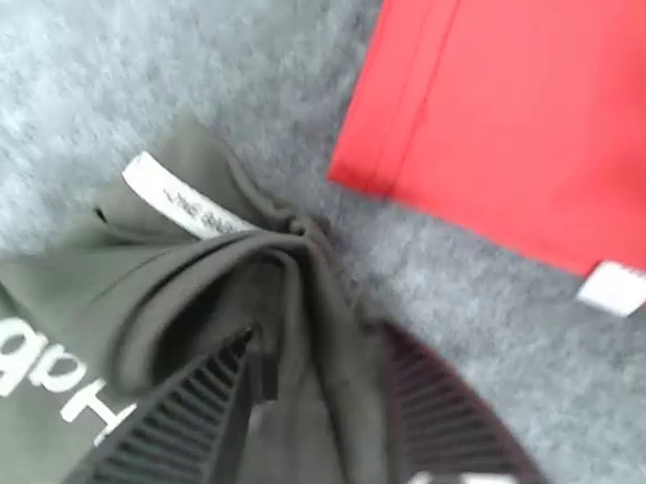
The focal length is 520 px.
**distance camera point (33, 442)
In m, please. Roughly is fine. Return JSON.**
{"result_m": 0.15}

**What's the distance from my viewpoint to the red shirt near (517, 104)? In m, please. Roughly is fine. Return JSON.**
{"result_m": 0.13}

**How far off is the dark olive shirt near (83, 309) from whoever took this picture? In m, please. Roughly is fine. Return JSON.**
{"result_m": 0.13}

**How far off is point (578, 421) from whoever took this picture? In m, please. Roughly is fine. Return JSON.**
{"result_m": 0.18}

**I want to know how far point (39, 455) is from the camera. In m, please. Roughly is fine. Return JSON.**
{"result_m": 0.15}

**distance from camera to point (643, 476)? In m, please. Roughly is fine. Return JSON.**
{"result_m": 0.18}

